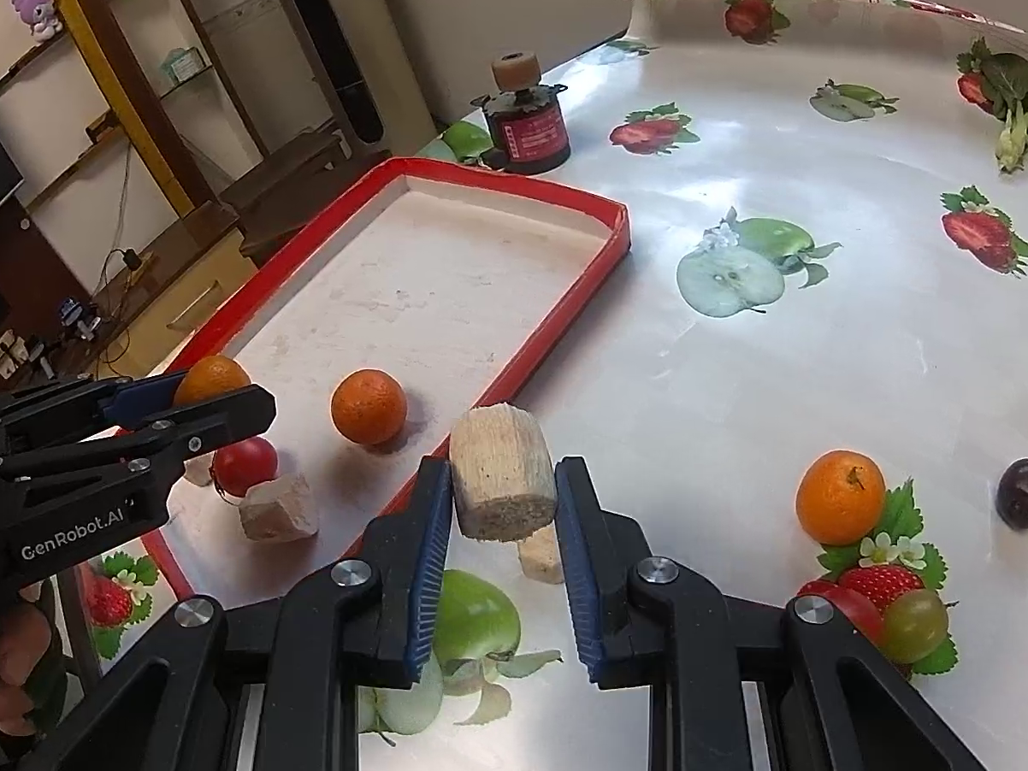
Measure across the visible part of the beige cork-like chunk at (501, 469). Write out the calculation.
Real size: about 3.3 cm
Edge pixels: (493, 406), (512, 541)
Size in pixels = sqrt((512 - 493)^2 + (541 - 406)^2) = 136 px
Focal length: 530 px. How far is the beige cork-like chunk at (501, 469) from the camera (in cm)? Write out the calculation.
Depth = focal length * real size / size in pixels = 530 * 3.3 / 136 = 12.9 cm
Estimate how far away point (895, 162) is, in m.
0.29
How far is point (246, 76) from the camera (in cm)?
175.7
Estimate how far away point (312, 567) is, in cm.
21.4
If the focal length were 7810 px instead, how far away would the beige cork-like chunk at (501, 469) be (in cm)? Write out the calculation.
Depth = focal length * real size / size in pixels = 7810 * 3.3 / 136 = 189.5 cm
